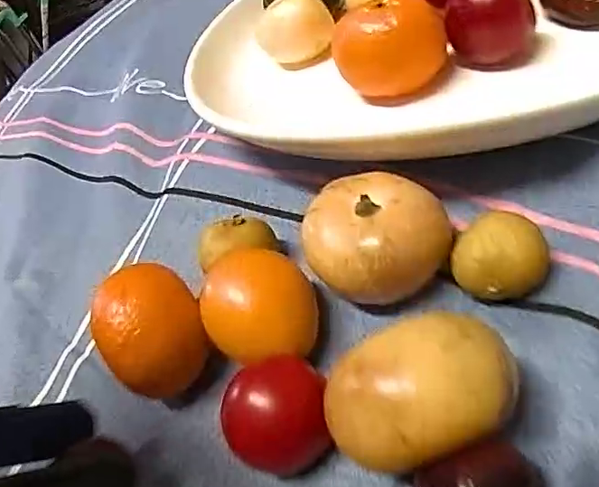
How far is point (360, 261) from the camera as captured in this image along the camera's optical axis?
0.156 meters

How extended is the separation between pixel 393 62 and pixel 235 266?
3.95 inches

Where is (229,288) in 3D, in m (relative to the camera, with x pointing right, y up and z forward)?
(-0.021, -0.013, 0.165)

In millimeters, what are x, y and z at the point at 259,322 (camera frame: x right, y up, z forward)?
(-11, -22, 157)

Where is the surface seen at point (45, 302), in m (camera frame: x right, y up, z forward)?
(-0.129, -0.021, 0.259)

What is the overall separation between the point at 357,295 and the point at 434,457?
0.061 metres

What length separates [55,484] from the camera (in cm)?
12.8

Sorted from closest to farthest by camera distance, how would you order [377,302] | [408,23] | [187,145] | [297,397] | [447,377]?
[447,377] < [297,397] < [377,302] < [408,23] < [187,145]

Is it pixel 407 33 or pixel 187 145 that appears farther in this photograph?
pixel 187 145

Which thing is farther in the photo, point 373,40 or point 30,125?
point 30,125

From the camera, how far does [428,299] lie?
0.537 feet

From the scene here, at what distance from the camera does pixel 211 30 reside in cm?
29.4

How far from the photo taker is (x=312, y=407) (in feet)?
0.452

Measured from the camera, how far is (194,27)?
398mm

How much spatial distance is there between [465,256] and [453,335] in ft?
0.143

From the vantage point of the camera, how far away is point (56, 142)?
373 mm

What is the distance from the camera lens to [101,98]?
1.262 feet

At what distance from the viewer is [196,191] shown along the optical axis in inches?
9.63

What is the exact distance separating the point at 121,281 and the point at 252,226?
4.9 cm

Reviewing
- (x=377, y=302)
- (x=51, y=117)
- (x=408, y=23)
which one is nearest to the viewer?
(x=377, y=302)

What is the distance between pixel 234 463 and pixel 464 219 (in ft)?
0.351

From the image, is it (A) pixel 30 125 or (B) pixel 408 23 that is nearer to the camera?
(B) pixel 408 23

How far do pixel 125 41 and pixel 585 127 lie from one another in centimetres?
40.1
